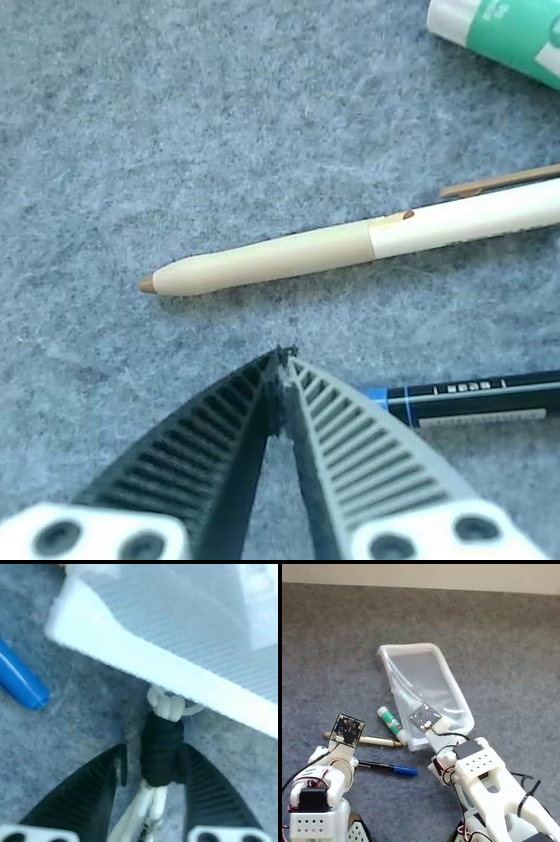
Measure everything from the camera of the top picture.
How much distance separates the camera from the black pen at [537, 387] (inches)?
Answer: 5 in
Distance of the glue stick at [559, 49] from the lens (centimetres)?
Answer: 12 cm
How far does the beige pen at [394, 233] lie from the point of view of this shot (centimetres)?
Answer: 13 cm
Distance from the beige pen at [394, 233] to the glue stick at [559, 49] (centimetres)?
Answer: 6 cm
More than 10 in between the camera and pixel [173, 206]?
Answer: No
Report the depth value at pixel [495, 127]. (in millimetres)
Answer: 136 mm
